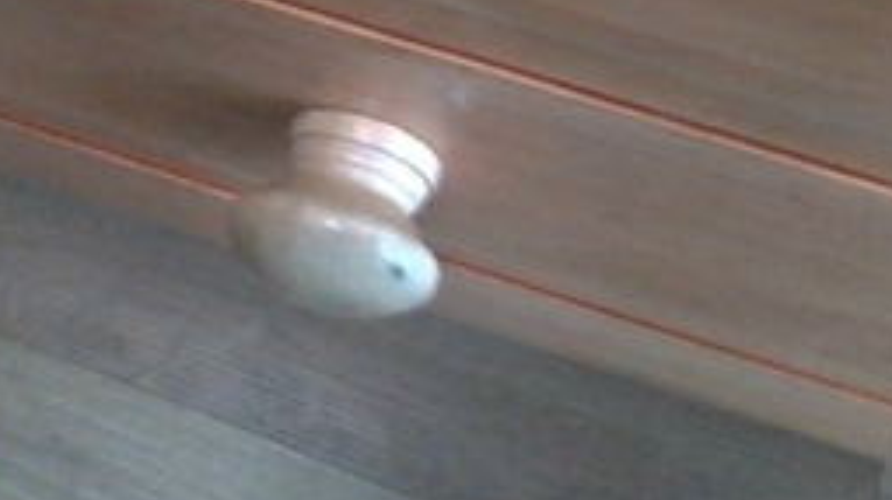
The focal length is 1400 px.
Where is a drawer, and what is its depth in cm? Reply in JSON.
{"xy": [596, 204], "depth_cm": 16.0}
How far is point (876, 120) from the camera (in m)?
0.12
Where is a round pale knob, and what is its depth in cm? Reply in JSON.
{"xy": [334, 239], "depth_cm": 15.4}
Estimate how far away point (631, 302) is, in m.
0.19
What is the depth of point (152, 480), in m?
0.48
